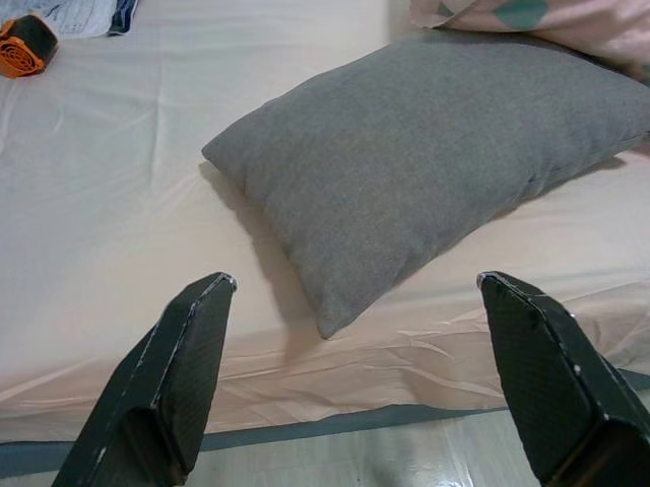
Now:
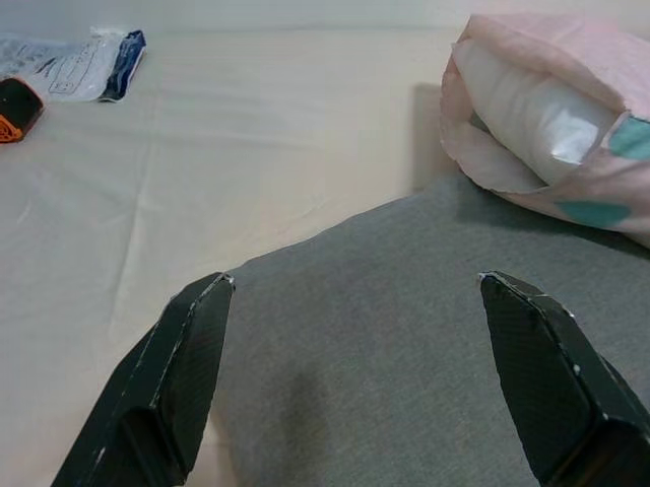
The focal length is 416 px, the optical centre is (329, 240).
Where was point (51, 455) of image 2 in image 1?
[120, 270]
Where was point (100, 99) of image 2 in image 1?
[107, 34]
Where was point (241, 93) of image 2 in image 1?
[234, 18]
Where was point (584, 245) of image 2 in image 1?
[519, 47]
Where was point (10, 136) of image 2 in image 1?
[33, 67]
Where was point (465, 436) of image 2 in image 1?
[436, 154]
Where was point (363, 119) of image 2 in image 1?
[344, 27]
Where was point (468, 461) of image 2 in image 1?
[439, 168]
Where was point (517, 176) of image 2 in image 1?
out of view
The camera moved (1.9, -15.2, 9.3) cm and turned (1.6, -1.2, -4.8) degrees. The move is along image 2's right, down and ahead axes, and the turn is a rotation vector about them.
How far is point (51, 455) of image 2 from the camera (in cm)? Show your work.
In image 1: (120, 270)
Lens distortion: small
With the camera's turn undone = (120, 270) rotated by (-1.6, 1.2, 4.8) degrees = (128, 264)
Parallax in y = 264 - 455 = -191 px
Pixels from centre = 264 - 240 = 24 px
Depth = (focal length × move down - pixels from centre × move ahead) / parallax = (416 × (-15.2) - 24 × 9.3) / (-191) = (-6323.2 - 223.2) / (-191) = -6546.4 / (-191) = 34.3 cm
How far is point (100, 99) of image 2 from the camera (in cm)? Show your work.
In image 1: (107, 34)
Lens distortion: small
With the camera's turn undone = (107, 34) rotated by (-1.6, 1.2, 4.8) degrees = (138, 33)
Parallax in y = 33 - 99 = -66 px
Pixels from centre = 33 - 240 = -207 px
Depth = (focal length × move down - pixels from centre × move ahead) / parallax = (416 × (-15.2) - (-207) × 9.3) / (-66) = (-6323.2 - (-1925.1)) / (-66) = -4398.1 / (-66) = 66.6 cm
